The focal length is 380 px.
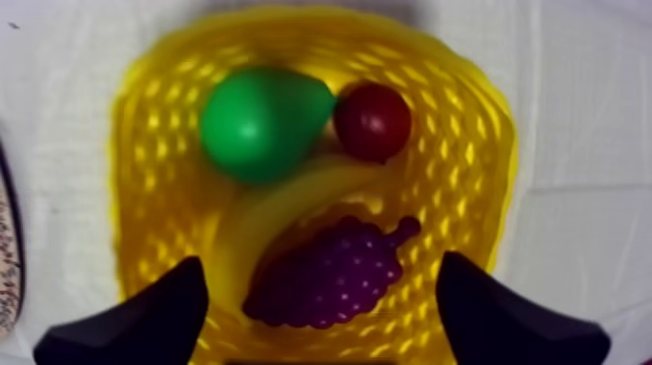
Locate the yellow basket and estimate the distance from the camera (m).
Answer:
(484, 155), 0.188 m

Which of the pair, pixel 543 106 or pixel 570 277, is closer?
pixel 543 106

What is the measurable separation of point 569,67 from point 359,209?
0.715 feet

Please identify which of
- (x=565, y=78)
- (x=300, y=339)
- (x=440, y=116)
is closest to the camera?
(x=440, y=116)

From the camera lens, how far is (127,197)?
0.482 ft

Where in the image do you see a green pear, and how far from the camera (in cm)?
(258, 121), 18.7 cm

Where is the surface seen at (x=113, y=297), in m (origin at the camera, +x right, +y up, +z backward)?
(-0.183, -0.093, -0.260)

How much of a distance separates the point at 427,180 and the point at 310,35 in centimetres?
11.8

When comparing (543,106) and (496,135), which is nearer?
(496,135)

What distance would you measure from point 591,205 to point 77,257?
45.8 centimetres

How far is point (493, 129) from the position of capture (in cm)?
17.6

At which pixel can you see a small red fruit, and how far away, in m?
(372, 121), 0.212 m

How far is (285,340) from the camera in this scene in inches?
9.17

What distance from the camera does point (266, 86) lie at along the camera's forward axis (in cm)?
18.5

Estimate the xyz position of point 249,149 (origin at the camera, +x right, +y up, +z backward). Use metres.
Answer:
(-0.045, 0.018, -0.193)

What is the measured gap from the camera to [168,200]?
189mm

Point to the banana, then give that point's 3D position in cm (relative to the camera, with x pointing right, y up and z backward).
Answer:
(263,218), at (-4.4, -2.1, -22.6)

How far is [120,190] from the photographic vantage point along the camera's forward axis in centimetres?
14.1

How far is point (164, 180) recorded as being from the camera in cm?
18.1

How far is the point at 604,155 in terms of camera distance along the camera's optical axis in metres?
0.291

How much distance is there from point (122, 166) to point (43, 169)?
6.58 inches
